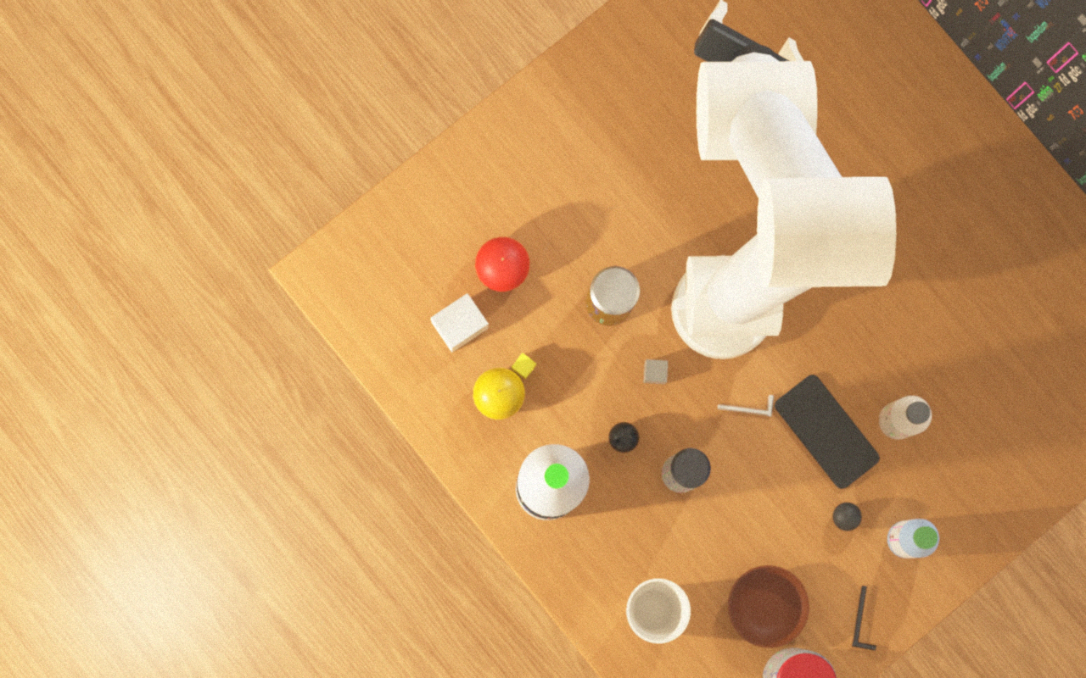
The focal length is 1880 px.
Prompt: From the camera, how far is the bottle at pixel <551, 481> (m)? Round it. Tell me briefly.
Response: The bottle at pixel <551, 481> sits about 2.3 metres away.

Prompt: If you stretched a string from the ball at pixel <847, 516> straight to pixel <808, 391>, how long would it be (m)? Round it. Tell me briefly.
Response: They're about 0.2 metres apart.

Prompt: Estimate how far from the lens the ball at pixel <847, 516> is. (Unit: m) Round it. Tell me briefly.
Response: About 2.6 metres.

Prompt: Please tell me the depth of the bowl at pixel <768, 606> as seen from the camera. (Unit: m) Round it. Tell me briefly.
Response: About 2.6 metres from the camera.

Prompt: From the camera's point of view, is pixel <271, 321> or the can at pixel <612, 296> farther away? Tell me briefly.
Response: Probably pixel <271, 321>.

